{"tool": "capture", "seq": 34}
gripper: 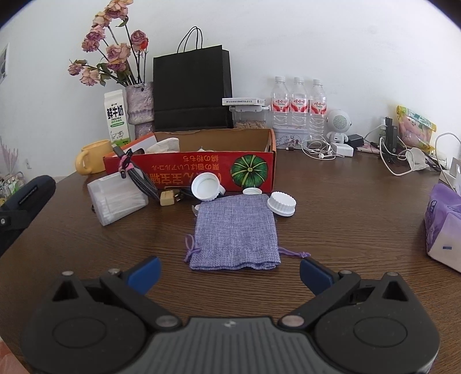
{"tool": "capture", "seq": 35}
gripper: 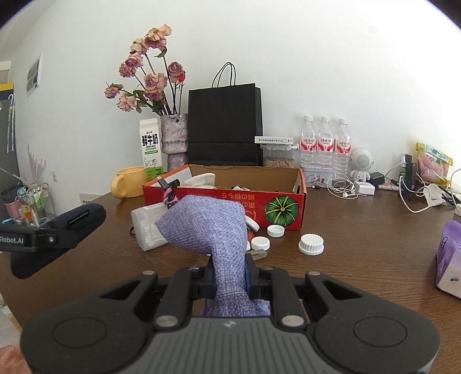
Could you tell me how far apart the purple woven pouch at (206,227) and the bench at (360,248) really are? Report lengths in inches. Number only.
12
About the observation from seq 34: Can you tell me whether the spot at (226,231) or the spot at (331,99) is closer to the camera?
spot at (226,231)
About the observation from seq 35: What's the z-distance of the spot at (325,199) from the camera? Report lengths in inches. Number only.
21
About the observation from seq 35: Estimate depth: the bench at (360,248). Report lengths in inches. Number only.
12
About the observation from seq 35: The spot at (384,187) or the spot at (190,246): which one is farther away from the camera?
spot at (384,187)
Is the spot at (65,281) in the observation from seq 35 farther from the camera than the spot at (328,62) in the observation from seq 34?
No
